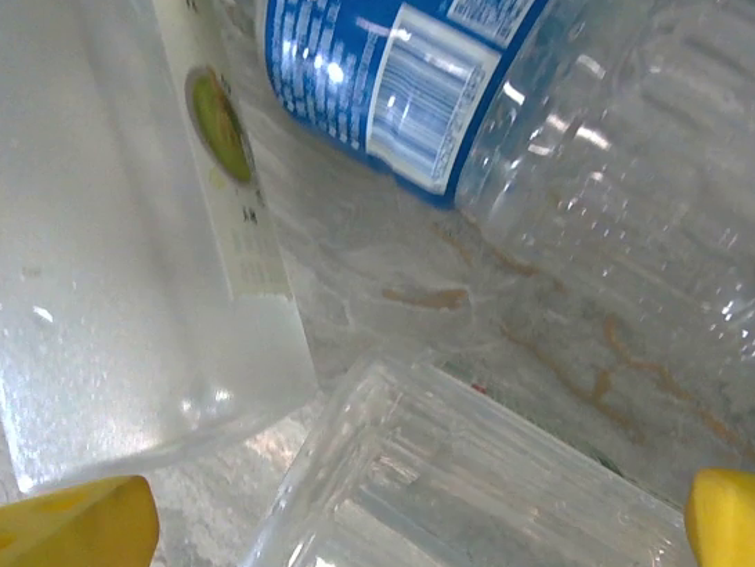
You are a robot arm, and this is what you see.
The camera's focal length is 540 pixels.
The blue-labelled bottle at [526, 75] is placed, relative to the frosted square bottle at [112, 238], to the right in this shot.
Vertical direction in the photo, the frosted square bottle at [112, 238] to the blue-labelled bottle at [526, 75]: up.
